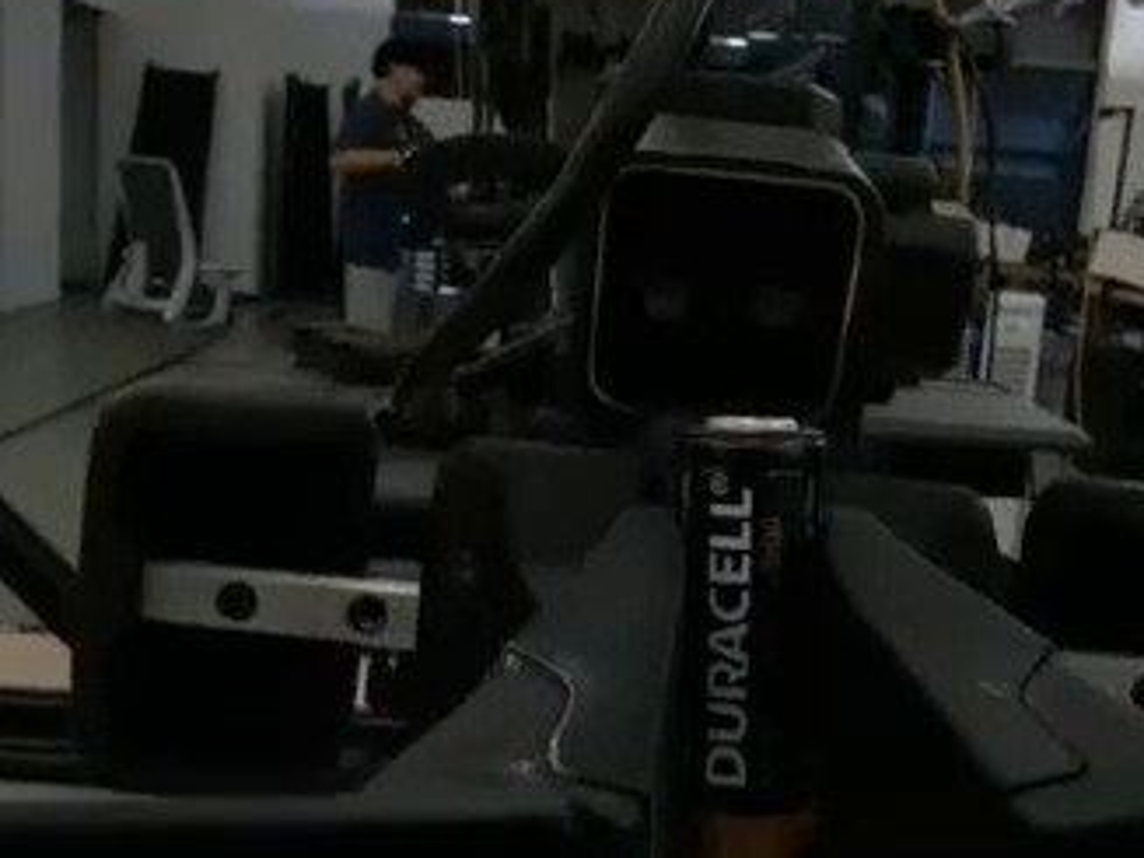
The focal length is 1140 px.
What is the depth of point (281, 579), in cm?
17.4
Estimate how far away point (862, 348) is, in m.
0.198
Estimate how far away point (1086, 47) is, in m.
5.154
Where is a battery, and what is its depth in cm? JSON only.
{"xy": [750, 460], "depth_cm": 9.5}
